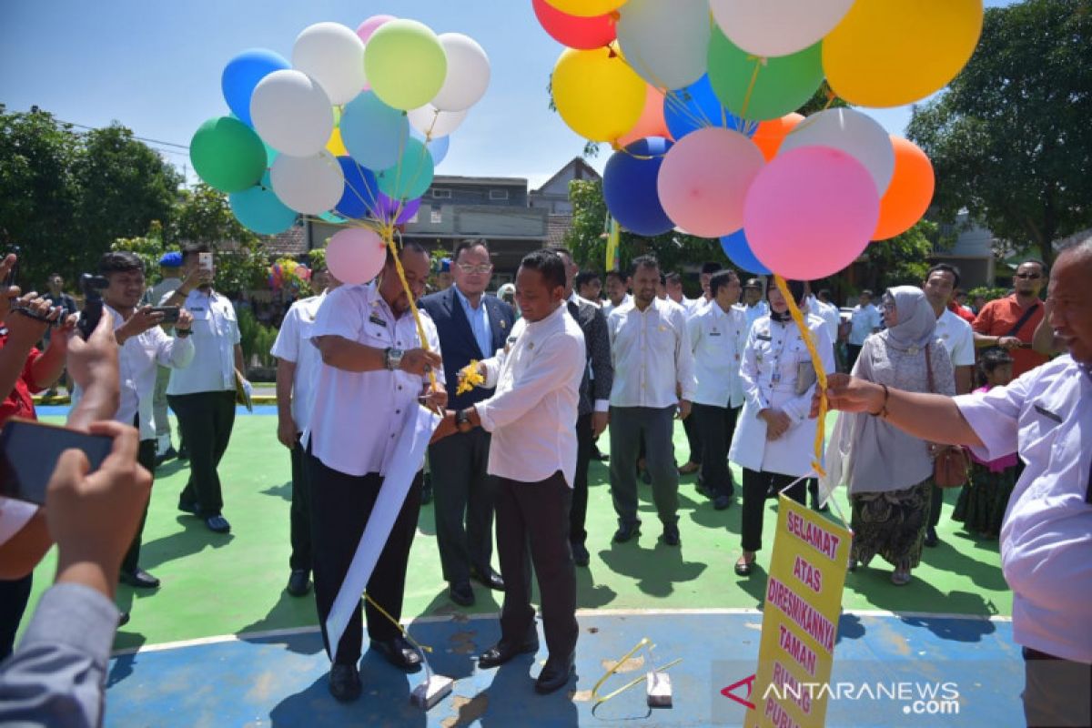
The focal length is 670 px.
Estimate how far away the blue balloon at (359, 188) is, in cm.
343.8
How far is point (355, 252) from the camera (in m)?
3.211
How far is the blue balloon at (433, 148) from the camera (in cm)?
388.7
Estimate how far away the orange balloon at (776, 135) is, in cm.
278.7
